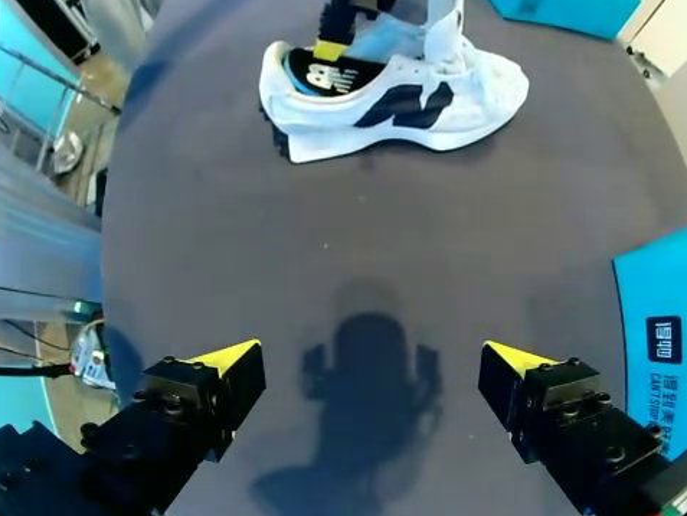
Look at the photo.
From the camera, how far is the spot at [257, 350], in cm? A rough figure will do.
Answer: 11 cm
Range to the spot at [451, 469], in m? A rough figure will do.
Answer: 0.25 m
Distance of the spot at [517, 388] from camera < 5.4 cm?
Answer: No
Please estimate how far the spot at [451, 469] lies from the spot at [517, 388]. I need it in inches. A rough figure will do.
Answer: 10 in
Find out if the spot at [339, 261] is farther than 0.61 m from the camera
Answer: No
